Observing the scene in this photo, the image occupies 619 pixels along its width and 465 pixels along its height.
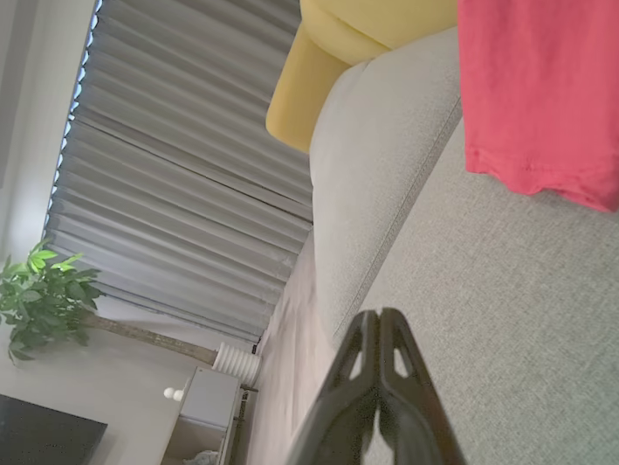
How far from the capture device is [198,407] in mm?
2810

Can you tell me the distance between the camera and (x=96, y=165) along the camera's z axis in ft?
12.389

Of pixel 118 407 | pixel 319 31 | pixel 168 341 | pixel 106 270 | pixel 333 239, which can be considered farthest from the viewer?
pixel 106 270

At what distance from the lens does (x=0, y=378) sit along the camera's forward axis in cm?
291.3

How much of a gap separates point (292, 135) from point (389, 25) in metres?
1.760

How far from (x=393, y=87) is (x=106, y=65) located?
10.817ft

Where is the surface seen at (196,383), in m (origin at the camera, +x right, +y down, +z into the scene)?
(-0.773, 1.040, 3.000)

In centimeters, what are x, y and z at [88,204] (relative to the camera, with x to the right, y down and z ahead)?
(-179.6, -20.8, 388.1)

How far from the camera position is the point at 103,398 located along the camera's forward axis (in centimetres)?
303.8

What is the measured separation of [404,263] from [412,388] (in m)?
0.291

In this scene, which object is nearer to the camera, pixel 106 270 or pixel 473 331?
pixel 473 331

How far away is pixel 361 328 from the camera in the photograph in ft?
0.308

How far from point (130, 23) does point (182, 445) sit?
2.965 metres

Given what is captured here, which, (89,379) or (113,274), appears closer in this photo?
(89,379)

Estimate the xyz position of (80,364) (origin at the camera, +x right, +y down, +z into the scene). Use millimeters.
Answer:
(-1641, 962, 3255)

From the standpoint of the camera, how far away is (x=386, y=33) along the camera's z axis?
4.124 feet

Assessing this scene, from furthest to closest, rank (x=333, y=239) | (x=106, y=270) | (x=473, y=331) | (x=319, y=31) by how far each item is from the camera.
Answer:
(x=106, y=270)
(x=319, y=31)
(x=333, y=239)
(x=473, y=331)

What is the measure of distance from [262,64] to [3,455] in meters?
3.008

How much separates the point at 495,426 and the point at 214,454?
9.629 feet

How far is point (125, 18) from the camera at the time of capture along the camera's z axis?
136.17 inches

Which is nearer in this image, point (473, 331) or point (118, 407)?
point (473, 331)

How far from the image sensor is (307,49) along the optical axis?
2.654 meters

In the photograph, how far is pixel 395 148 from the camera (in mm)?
644
